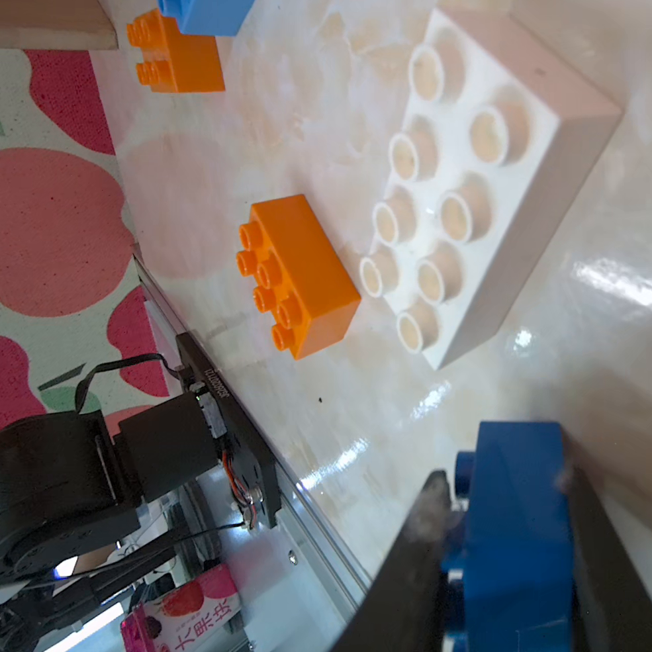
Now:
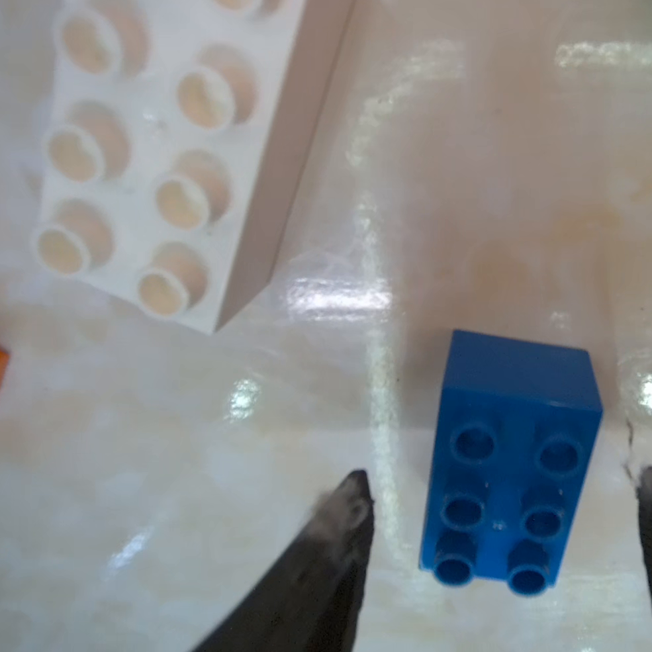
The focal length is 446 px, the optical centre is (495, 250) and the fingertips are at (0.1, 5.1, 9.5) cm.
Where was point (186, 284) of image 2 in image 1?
[423, 334]
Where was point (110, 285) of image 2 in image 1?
[393, 306]
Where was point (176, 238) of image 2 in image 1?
[426, 300]
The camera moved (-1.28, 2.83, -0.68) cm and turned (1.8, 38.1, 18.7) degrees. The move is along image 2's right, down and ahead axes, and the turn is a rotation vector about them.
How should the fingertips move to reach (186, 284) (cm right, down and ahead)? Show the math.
Same point in image 1: (423, 334)
Lens distortion: small
Without the rotation = (423, 334) rotated by (-1.8, -38.1, -18.7) degrees = (76, 476)
Parallax in y = 476 − 284 = 192 px
Pixels from centre = 476 − 250 = 226 px
Depth = (focal length × move down − pixels from centre × move ahead) ÷ parallax = (446 × 2.83 − 226 × (-0.68)) ÷ 192 = (1262.18 − (-153.68)) ÷ 192 = 1415.86 ÷ 192 = 7.4 cm
Right of the camera = (x − centre x) × depth ÷ focal length = (186 − 495) × 7.4 ÷ 446 = -5.1 cm
Down from the camera = (y − centre y) × depth ÷ focal length = (284 − 250) × 7.4 ÷ 446 = 0.6 cm
Offset = (right, down, depth) − fingertips = (-5.1, 0.6, 7.4) − (0.1, 5.1, 9.5) = (-5.2, -4.5, -2.1) cm
Between the fingers? no
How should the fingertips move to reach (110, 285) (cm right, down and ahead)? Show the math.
Same point in image 1: (393, 306)
Lens distortion: small
Without the rotation = (393, 306) rotated by (-1.8, -38.1, -18.7) degrees = (0, 465)
Parallax in y = 465 − 285 = 180 px
Pixels from centre = 465 − 250 = 215 px
Depth = (focal length × move down − pixels from centre × move ahead) ÷ parallax = (446 × 2.83 − 215 × (-0.68)) ÷ 180 = (1262.18 − (-146.2)) ÷ 180 = 1408.38 ÷ 180 = 7.8 cm
Right of the camera = (x − centre x) × depth ÷ focal length = (110 − 495) × 7.8 ÷ 446 = -6.7 cm
Down from the camera = (y − centre y) × depth ÷ focal length = (285 − 250) × 7.8 ÷ 446 = 0.6 cm
Offset = (right, down, depth) − fingertips = (-6.7, 0.6, 7.8) − (0.1, 5.1, 9.5) = (-6.8, -4.5, -1.7) cm
Between the fingers? no
